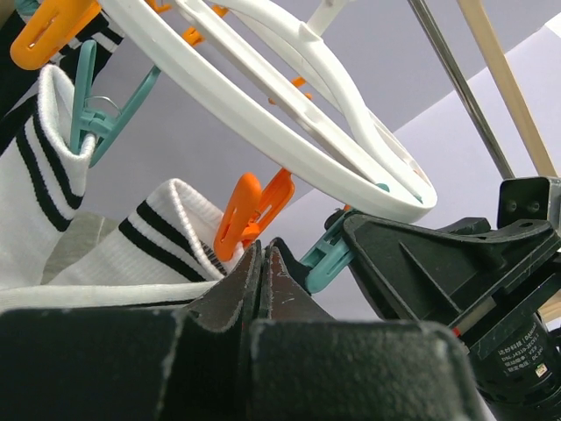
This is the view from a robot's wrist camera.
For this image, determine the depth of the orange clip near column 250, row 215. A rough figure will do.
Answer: I'd estimate 178 millimetres.
